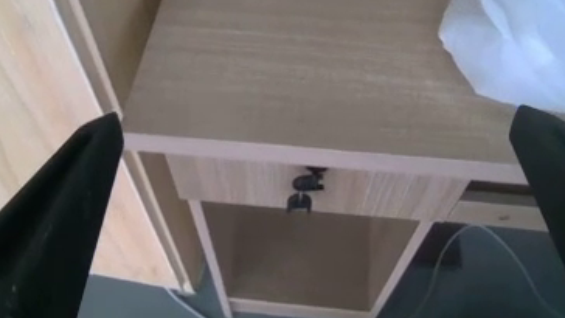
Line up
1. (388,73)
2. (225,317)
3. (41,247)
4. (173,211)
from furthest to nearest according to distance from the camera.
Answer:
(225,317), (173,211), (388,73), (41,247)

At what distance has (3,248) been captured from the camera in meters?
0.09

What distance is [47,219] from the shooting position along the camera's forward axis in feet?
0.30

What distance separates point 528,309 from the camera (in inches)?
41.01

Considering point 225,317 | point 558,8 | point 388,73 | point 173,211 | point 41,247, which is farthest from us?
point 225,317

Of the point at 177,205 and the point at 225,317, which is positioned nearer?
the point at 177,205

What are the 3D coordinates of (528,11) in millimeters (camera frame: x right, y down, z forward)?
(196, -118, 405)

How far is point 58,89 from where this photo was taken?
47.9cm

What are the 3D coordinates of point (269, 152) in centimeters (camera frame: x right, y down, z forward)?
(-1.3, -0.5, 42.4)

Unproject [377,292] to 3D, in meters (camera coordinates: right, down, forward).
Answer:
(0.152, 0.217, 0.822)

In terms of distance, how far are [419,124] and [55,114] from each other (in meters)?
0.37

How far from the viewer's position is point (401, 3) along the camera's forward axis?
1.689 feet

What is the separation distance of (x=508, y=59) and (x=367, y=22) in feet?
0.47

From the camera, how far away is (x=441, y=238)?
112.8cm

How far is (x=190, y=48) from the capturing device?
47.0 cm

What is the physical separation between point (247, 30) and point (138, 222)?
36.8 centimetres

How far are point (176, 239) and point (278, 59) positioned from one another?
1.446ft

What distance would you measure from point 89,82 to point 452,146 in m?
0.33

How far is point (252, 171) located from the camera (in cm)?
46.5

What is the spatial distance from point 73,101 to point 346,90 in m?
0.27

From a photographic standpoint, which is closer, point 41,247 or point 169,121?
point 41,247

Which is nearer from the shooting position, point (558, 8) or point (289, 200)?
point (558, 8)

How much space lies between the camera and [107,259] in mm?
921
